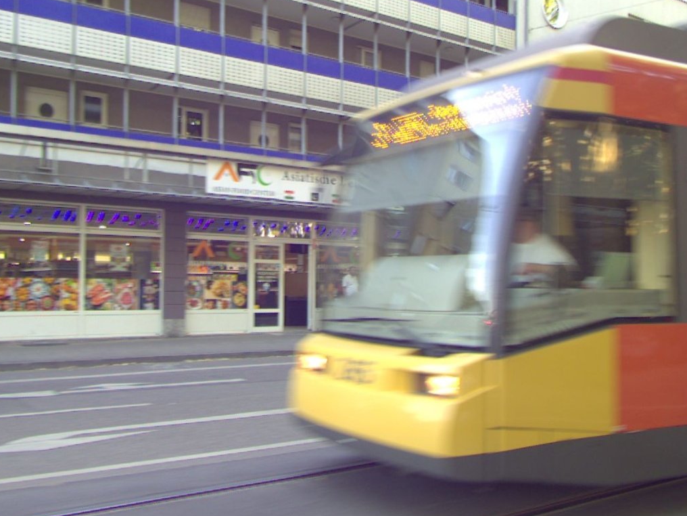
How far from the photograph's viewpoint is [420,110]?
18.0 feet

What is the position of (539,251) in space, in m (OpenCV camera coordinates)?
(1.44, -0.04, 5.29)

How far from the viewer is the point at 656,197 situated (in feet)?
16.0

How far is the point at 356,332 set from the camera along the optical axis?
5.44 metres

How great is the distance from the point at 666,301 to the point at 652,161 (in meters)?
0.92

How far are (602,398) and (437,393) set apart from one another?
1.00m

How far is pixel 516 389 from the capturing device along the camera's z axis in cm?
427

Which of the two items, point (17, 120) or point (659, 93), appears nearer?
point (659, 93)

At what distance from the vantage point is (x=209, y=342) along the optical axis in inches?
589

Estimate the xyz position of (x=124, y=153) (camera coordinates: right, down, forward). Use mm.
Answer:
(-5001, -2301, 14703)

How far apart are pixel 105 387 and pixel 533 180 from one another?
300 inches

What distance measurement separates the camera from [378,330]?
5.25m

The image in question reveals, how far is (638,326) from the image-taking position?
15.1 feet

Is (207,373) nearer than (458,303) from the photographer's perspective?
No

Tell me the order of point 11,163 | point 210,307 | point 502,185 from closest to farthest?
point 502,185, point 11,163, point 210,307

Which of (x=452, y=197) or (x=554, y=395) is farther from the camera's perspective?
(x=452, y=197)

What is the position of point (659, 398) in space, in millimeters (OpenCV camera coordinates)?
(2031, 886, 4690)

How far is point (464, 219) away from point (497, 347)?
265cm

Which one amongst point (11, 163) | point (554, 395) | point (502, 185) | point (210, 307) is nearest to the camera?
point (554, 395)

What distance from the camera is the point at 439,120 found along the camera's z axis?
5323 millimetres

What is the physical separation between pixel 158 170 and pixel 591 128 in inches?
495

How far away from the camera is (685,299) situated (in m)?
4.93

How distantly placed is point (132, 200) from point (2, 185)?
2.89 metres
